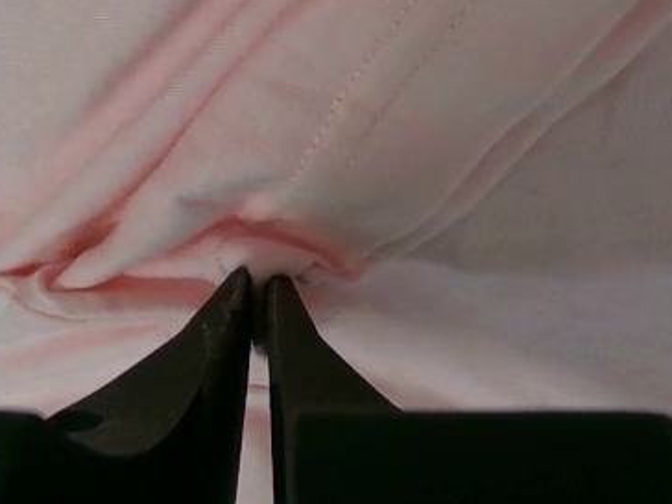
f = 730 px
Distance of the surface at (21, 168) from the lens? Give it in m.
0.175

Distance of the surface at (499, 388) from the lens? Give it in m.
0.164

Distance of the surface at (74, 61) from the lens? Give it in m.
0.145

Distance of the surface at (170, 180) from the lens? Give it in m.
0.154

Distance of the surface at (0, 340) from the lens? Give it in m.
0.235

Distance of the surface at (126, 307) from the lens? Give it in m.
0.190

